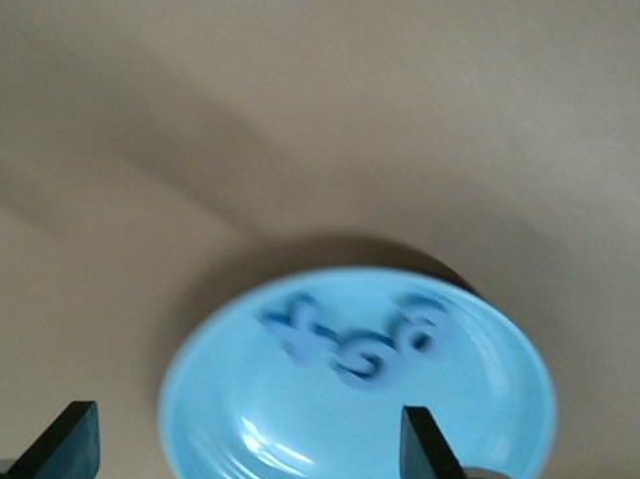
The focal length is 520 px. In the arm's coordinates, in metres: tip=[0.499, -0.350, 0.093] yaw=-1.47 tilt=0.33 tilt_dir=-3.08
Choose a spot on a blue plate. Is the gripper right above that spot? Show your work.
Blue plate: pixel (292, 445)
Where the gripper would land: (264, 280)
Offset right in the image ≈ 0.013 m
Offset up in the image ≈ -0.106 m
Image right, in the arm's axes = (cos(yaw), sin(yaw)) = (cos(-1.47), sin(-1.47)) = (0.101, -0.995)
Image up, in the arm's axes = (-sin(yaw), cos(yaw)) = (0.995, 0.101)
Move = offset right × image right + offset up × image up = 0.013 × (0.101, -0.995) + (-0.106) × (0.995, 0.101) = (-0.104, -0.024) m
New position = tip + move = (0.499, -0.350) + (-0.104, -0.024) = (0.395, -0.374) m
Distance to move = √((-0.104)² + (-0.024)²) = 0.107 m
Lined up (within 0.02 m)? 0.107 ≥ 0.02, so no
